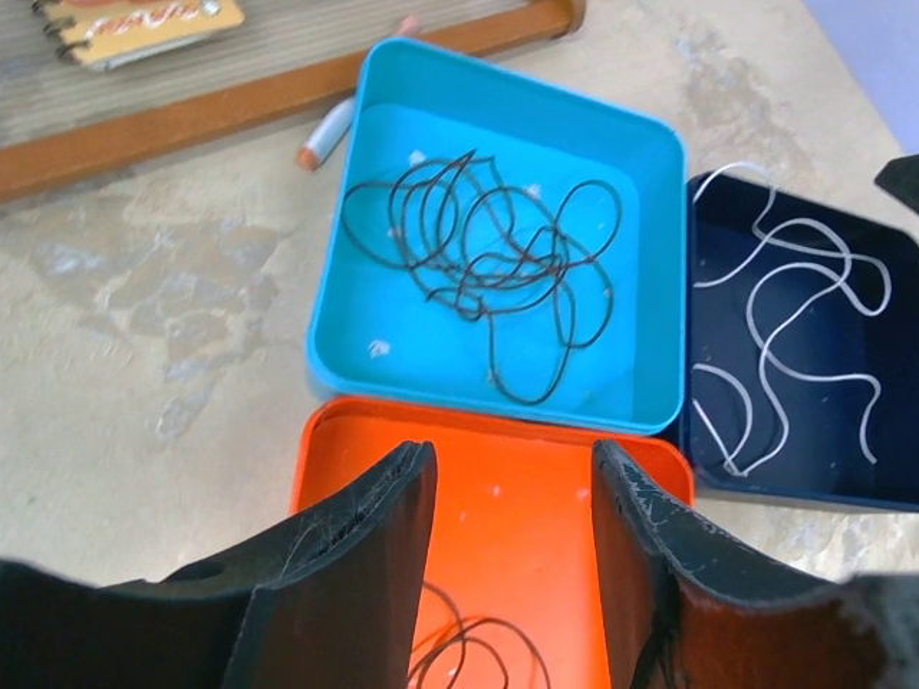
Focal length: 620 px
Which of left or right would make the claim 'the notebook isn't on the gripper's ___' the truth, judging by the camera view?
Answer: right
Which way does the notebook travel if it's shoved inward, toward the photo's middle, right or left?
Answer: right
